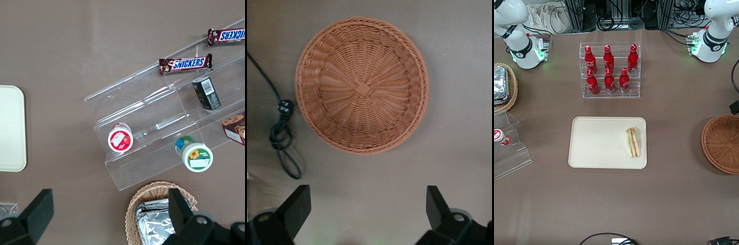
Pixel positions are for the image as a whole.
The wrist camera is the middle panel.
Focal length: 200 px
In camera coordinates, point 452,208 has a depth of 53 cm.
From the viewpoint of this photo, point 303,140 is 55 cm away.
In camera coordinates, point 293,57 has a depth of 49 cm.
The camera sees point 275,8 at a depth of 47 cm.
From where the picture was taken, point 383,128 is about 48 cm away.
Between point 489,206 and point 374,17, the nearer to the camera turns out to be point 374,17.
